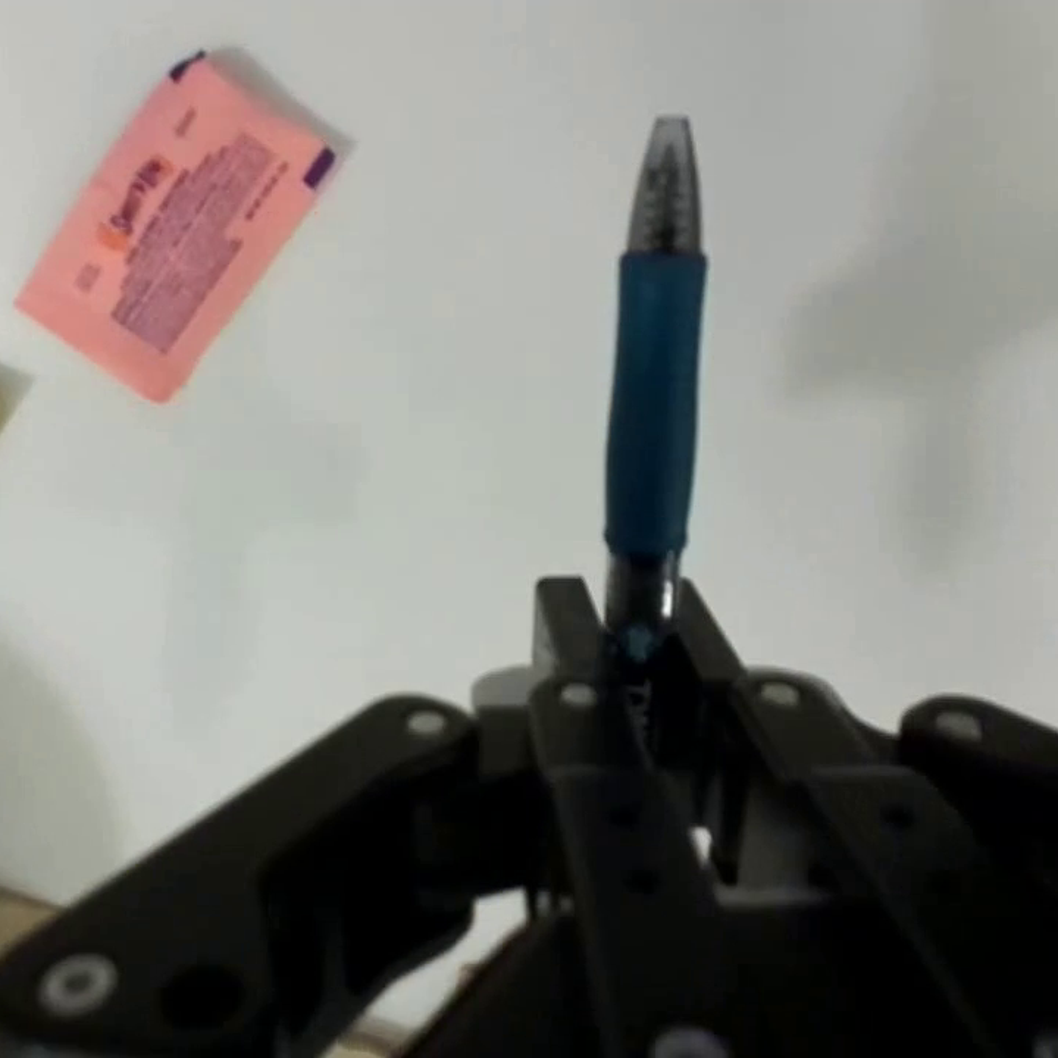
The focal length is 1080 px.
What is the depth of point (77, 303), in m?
0.211
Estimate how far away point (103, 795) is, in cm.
26.4
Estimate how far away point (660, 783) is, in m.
0.103
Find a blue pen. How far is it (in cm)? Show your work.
Pixel: (666, 266)
Edge pixels: (638, 661), (671, 116)
Size in pixels = √((671 - 638)² + (661 - 116)²) = 546 px
Physical size ≈ 7.3 cm
Depth = focal length · physical size / size in pixels = 1080 · 7.3 / 546 = 14.4 cm
